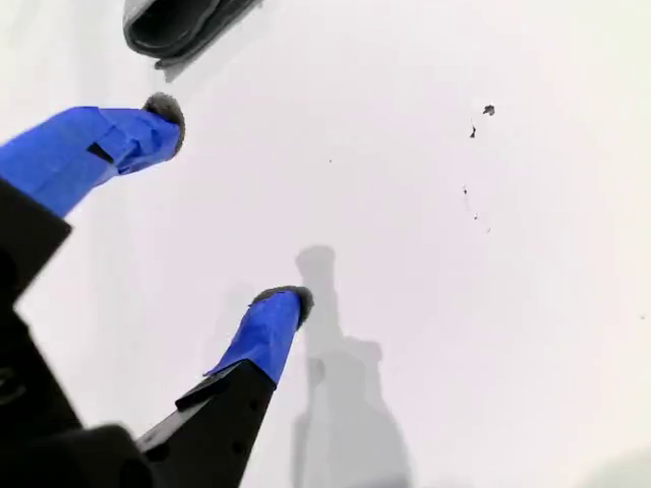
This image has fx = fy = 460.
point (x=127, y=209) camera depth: 0.27 m
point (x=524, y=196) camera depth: 0.15 m
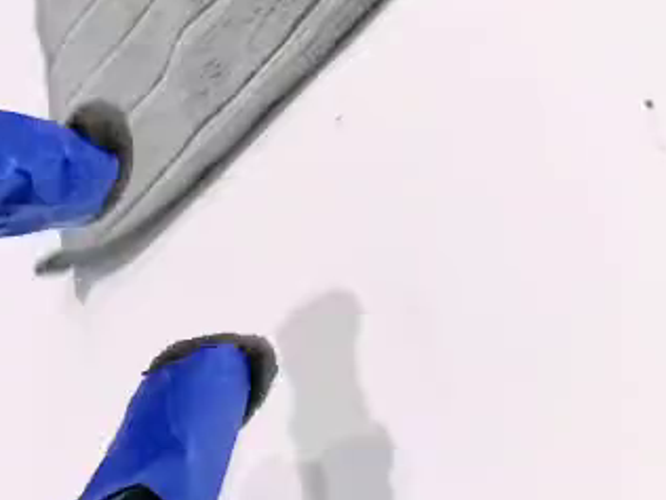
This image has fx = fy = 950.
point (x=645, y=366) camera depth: 0.12 m
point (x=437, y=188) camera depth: 0.16 m
